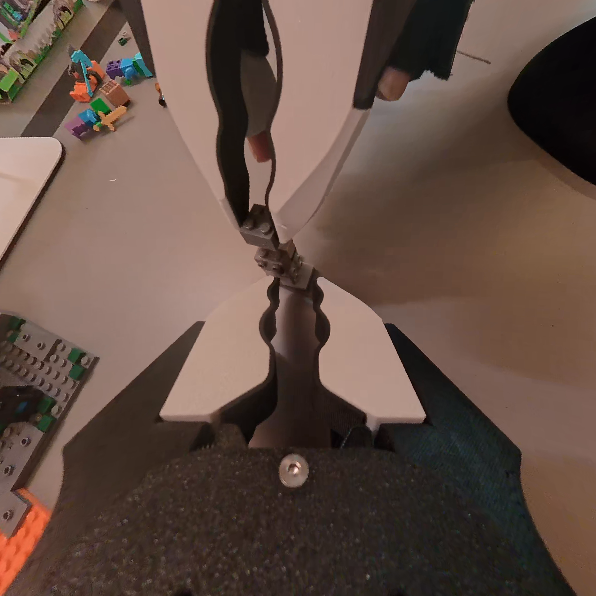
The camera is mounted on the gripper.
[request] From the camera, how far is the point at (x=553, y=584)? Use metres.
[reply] 0.040 m
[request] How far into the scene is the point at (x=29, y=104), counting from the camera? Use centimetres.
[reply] 28.4 cm
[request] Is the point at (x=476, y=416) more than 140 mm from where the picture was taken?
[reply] no
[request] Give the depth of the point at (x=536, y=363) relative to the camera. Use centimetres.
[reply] 12.2 cm
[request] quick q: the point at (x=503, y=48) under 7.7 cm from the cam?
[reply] no
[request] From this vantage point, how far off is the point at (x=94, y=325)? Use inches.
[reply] 6.9 in
